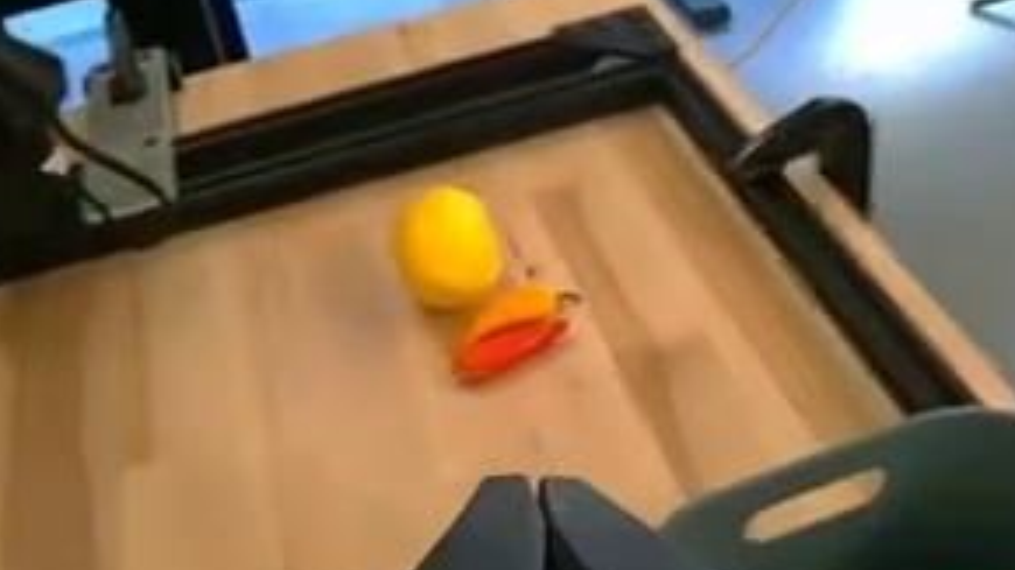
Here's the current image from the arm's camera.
How wide does the lemon near (442,236) measure, in millimetres?
Answer: 48 millimeters
Please tell me the depth of the small carrot near (512,344) as seen from the camera. (Unit: millimetres)
Answer: 513 millimeters
